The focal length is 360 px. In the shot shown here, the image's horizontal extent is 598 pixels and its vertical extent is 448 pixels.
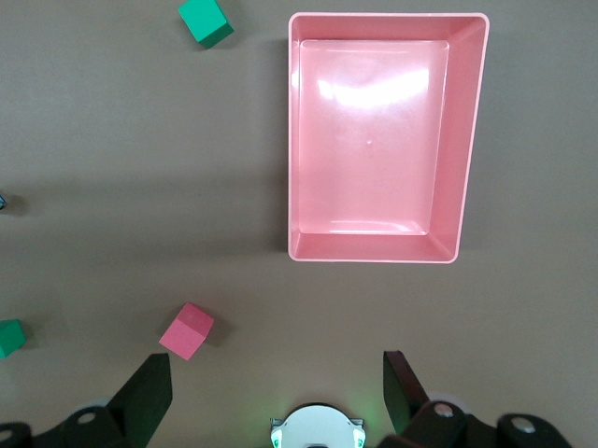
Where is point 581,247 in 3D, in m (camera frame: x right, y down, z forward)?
(0.473, 0.038, 0.604)

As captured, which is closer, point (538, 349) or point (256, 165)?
point (256, 165)

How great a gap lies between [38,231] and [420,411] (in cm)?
71.6

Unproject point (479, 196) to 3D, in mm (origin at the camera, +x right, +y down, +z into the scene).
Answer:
(290, -47, 585)

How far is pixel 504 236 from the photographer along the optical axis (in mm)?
603

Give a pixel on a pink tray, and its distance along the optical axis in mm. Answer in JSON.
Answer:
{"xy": [467, 140], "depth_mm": 479}

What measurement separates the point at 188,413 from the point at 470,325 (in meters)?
0.581

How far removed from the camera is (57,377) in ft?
2.344

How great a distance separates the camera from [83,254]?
635mm

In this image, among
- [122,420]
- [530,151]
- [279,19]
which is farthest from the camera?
[530,151]

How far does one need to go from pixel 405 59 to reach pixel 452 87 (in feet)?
0.260

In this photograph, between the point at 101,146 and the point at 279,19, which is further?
the point at 101,146

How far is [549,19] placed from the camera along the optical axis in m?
0.507

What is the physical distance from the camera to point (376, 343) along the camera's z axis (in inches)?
26.38

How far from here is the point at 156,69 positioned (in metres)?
0.543

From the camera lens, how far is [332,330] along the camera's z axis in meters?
0.666

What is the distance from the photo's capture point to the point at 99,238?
62.6 cm

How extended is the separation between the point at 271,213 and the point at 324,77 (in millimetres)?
228
